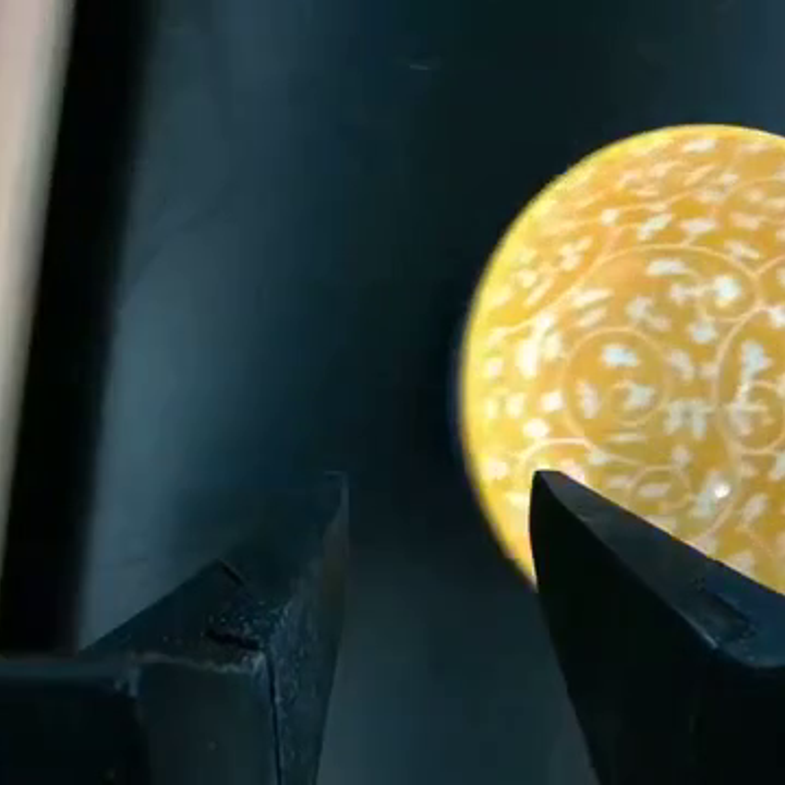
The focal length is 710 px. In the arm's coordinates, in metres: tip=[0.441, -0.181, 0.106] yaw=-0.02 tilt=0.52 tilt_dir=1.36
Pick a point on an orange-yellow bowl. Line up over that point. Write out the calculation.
Orange-yellow bowl: at (720, 347)
Where the gripper would land: (393, 505)
Offset right in the image ≈ 0.097 m
Offset up in the image ≈ 0.046 m
Image right, in the arm's axes = (cos(yaw), sin(yaw)) = (cos(-0.02), sin(-0.02)) = (1.000, -0.020)
Image up, in the arm's axes = (-sin(yaw), cos(yaw)) = (0.020, 1.000)
Move = offset right * image right + offset up * image up = 0.097 * (1.000, -0.020) + 0.046 * (0.020, 1.000) = (0.098, 0.044) m
Target = tip + move = (0.441, -0.181) + (0.098, 0.044) = (0.539, -0.137) m
Length of the move = sqrt(0.098^2 + 0.044^2) = 0.107 m
Already lined up (within 0.02 m)? 0.107 >= 0.02, so no
